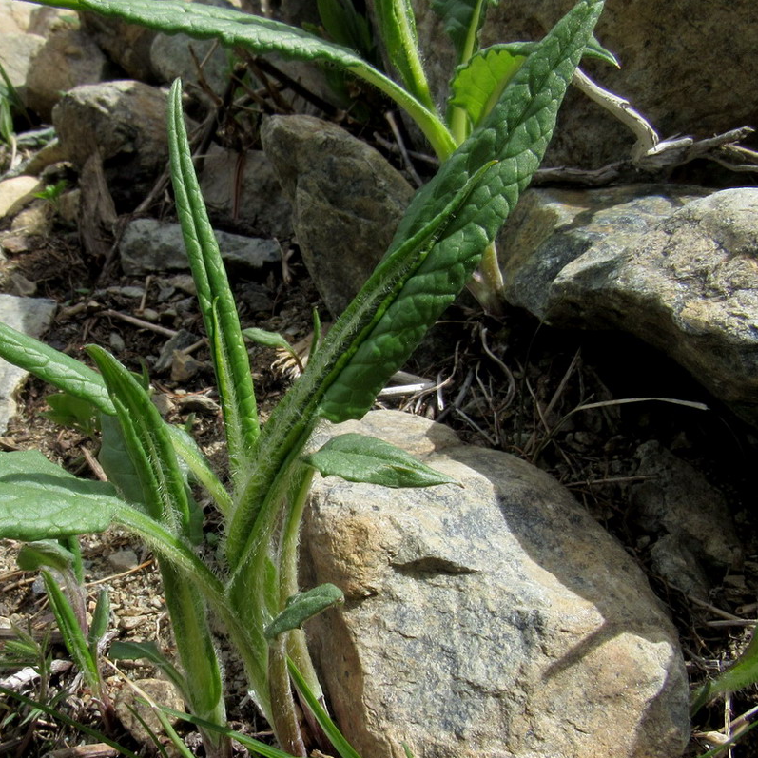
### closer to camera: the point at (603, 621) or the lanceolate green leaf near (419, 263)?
the lanceolate green leaf near (419, 263)

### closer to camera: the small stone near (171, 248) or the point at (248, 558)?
the point at (248, 558)

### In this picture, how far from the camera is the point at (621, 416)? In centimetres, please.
50.3 cm

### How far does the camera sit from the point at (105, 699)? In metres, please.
0.428 m

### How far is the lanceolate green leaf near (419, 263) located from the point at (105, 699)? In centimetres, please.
25.9 cm

